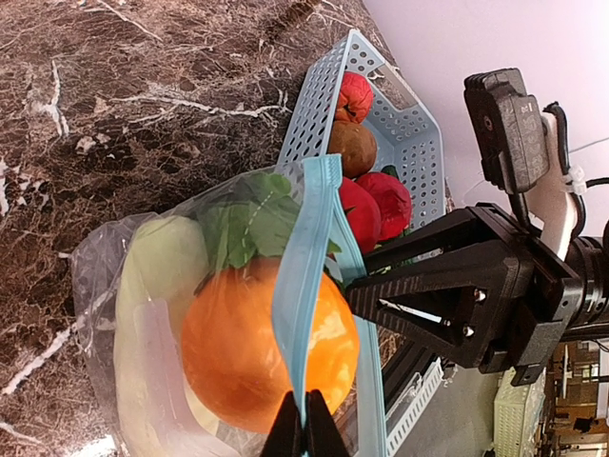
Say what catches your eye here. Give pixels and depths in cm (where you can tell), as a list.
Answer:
- light blue zipper (306, 276): 9.6 cm
- cream-white squash (160, 268)

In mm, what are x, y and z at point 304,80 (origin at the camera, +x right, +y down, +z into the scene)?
(11, -183, 374)

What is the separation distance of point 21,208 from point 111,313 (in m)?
0.095

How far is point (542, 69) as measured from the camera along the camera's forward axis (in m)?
0.462

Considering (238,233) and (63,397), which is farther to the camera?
(63,397)

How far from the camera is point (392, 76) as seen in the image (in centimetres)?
38.3

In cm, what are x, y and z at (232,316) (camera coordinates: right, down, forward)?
(-2.2, 3.0, 10.8)

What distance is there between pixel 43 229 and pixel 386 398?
1.311 ft

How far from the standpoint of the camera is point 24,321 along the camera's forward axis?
15.2cm

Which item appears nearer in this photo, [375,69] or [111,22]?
[111,22]

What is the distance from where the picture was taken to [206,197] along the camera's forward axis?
0.818 feet

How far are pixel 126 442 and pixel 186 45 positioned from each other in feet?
1.131

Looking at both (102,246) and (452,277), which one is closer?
(452,277)

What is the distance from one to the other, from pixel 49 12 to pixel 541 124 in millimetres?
359

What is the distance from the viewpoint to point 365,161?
338 mm

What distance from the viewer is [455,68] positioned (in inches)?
22.92

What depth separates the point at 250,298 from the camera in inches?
4.25

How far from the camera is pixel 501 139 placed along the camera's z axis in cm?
11.8
